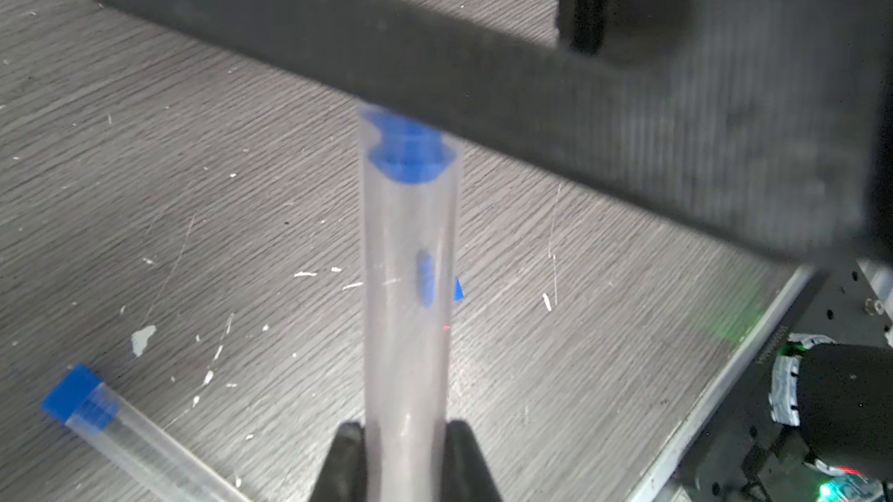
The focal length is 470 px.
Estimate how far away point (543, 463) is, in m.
0.23
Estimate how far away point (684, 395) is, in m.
0.27
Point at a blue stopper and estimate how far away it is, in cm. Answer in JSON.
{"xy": [70, 402], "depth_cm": 15.9}
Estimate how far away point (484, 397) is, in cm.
22.5
